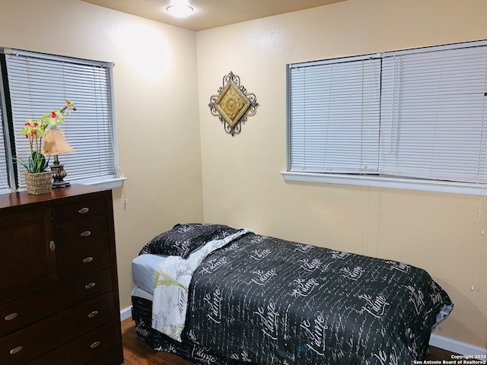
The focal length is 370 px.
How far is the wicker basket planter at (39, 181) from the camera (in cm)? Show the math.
Opposite edges: (25, 182), (52, 182)
Physical size ≈ 15.9 cm
Size in the image = 52 - 25 = 27 px
Distance = focal length · physical size / size in the image = 370 · 15.9 / 27 = 217.9 cm
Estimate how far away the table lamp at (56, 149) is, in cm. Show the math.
Opposite edges: (51, 127), (69, 186)
Physical size ≈ 37.8 cm
Size in the image = √((69 - 51)² + (186 - 127)²) = 62 px
Distance = focal length · physical size / size in the image = 370 · 37.8 / 62 = 225.6 cm
